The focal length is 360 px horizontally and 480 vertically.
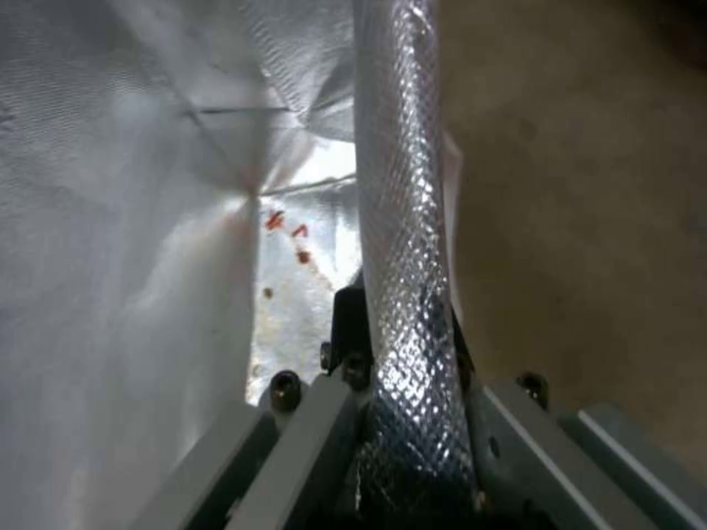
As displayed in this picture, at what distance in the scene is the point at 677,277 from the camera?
525mm

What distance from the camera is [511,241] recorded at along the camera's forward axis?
1.843ft

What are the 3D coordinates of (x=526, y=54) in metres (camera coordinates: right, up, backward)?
(0.347, 0.328, -0.722)

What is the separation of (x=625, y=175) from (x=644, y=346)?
0.780ft

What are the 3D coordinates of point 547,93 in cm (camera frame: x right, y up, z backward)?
(36.6, 25.3, -68.0)

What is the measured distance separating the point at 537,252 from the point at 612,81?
35.3cm

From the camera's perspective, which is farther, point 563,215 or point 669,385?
point 563,215

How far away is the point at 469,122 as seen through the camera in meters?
0.66

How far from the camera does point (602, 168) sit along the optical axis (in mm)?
608

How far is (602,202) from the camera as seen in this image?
583 mm

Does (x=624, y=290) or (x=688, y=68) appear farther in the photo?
(x=688, y=68)

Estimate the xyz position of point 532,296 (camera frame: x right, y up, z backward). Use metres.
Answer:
(0.257, -0.030, -0.521)

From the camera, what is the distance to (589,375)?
47.3 centimetres

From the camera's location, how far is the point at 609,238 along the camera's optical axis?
55.7 cm

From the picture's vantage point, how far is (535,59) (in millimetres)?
714

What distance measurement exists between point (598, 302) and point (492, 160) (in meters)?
0.24

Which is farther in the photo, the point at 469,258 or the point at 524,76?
the point at 524,76

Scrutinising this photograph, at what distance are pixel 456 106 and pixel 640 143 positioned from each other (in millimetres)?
319

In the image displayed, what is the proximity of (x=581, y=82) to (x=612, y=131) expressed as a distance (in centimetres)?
10.1

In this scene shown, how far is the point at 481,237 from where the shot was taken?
22.23 inches

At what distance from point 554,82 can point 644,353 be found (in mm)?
413
